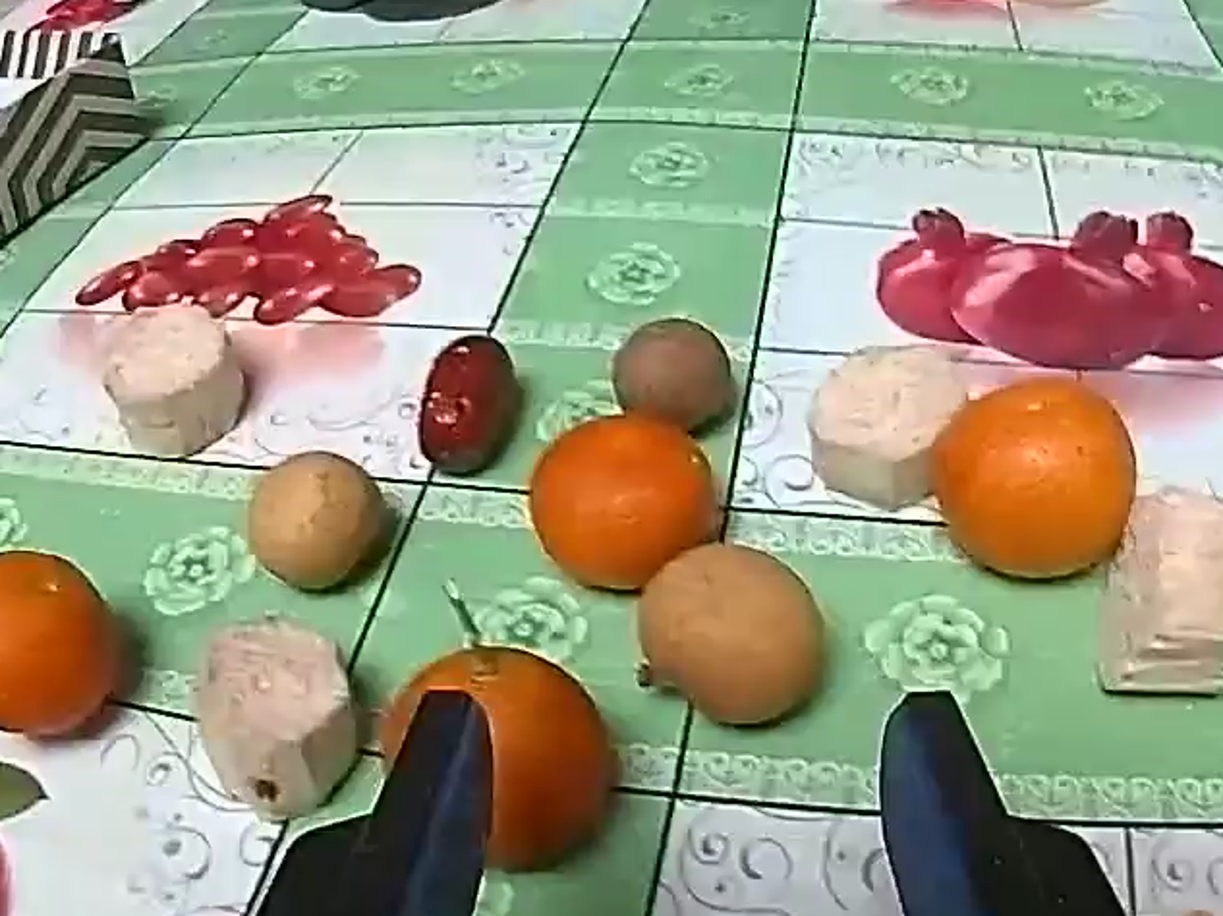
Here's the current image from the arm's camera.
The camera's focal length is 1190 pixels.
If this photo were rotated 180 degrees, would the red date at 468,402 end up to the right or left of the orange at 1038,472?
right

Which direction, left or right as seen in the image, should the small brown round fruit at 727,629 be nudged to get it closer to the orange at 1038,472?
right

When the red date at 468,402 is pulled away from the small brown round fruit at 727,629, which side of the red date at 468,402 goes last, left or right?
right

